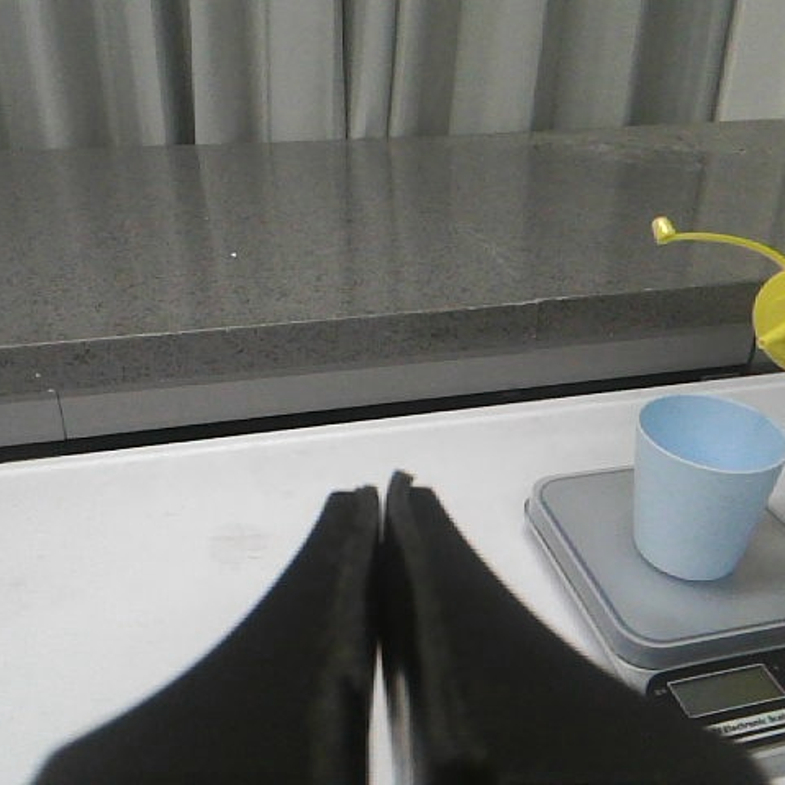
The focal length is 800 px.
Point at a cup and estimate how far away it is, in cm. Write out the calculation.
Position in the image: (712, 453)
Endpoints: (702, 578), (715, 397)
Apparent size = √((715 - 702)² + (578 - 397)²) = 181 px
Physical size ≈ 9.9 cm
Depth = focal length × physical size / apparent size = 800 × 9.9 / 181 = 43.8 cm
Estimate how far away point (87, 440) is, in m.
0.624
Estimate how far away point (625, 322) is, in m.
0.671
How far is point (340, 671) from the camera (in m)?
0.073
